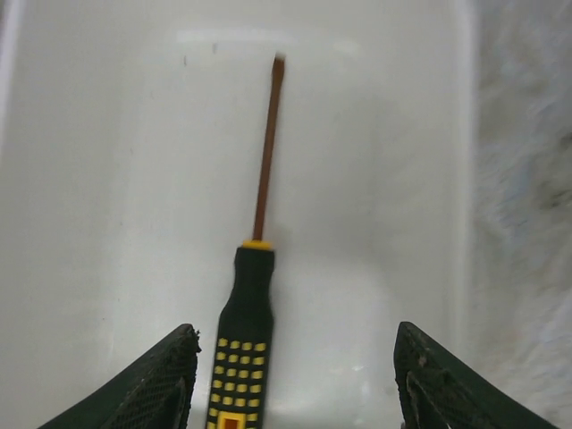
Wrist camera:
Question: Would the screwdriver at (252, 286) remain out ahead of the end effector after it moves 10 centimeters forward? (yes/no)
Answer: no

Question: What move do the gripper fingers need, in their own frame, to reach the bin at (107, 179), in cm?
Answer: 10.0 centimeters left / 0.9 centimeters up / 10.4 centimeters forward

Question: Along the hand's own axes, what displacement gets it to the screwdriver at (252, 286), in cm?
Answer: 1.9 centimeters left / 2.6 centimeters down / 5.8 centimeters forward

